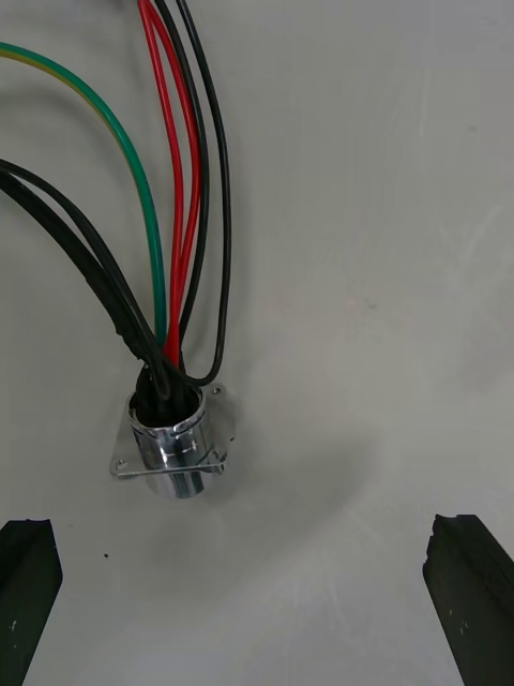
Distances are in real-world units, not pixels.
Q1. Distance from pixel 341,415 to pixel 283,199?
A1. 68mm

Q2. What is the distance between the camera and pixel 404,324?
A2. 124mm

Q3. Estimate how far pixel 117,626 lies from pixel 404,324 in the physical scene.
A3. 159mm

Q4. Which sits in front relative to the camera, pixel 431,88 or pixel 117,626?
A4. Pixel 431,88

